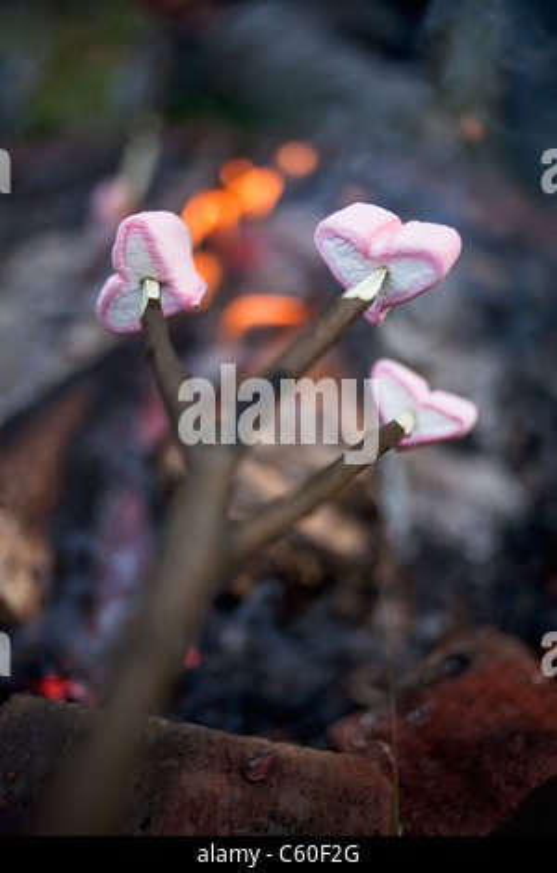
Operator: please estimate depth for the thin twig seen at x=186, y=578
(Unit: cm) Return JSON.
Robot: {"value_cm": 23.3}
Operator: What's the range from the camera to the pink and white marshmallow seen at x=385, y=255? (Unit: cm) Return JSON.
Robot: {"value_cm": 22.1}
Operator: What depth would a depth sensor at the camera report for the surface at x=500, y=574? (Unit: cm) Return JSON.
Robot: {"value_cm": 32.6}
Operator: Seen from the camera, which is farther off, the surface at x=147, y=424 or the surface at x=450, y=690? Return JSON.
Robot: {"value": "surface at x=147, y=424"}
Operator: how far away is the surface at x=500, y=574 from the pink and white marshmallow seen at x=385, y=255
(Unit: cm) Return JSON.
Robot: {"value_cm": 14.5}
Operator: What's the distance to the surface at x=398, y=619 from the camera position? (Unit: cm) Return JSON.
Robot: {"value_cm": 31.7}
